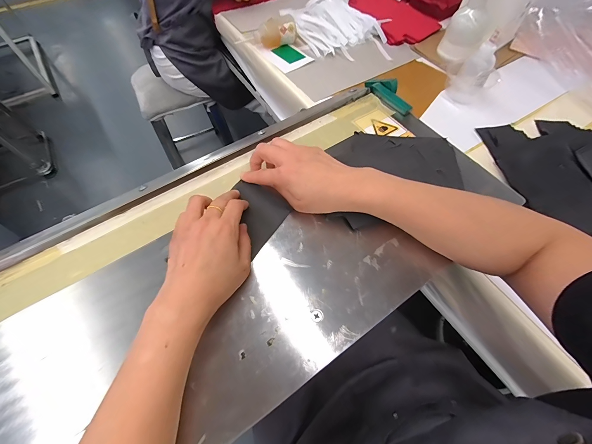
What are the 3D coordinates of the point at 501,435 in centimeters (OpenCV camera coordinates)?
(15.8, 16.4, 20.5)

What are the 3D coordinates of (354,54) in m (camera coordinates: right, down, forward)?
(0.164, -0.470, 0.750)

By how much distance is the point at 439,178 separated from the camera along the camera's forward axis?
1.174 ft

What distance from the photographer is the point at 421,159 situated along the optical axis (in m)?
0.36

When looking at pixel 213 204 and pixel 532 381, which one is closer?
pixel 213 204

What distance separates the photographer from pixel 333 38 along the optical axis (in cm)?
76.3

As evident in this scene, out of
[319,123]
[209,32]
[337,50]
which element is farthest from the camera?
[209,32]

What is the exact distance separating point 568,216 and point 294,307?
1.696 feet

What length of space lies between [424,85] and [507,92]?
18.9cm

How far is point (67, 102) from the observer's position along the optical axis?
6.135ft

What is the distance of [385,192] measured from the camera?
29.2cm

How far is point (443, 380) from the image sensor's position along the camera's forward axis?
432 millimetres

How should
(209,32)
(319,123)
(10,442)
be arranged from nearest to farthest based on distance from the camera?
(10,442)
(319,123)
(209,32)

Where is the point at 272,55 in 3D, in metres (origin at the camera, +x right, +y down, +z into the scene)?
(-0.064, -0.455, 0.729)

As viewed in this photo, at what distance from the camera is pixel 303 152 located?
31.2 centimetres

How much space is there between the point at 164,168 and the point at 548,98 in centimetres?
201.0

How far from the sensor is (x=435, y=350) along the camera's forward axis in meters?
0.47

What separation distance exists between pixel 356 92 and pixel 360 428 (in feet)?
1.78

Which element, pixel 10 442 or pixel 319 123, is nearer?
pixel 10 442

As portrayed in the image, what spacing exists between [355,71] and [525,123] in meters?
0.42

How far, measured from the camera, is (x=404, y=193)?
294 millimetres

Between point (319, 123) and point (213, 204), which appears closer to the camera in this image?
point (213, 204)

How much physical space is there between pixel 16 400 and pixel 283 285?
0.27 metres
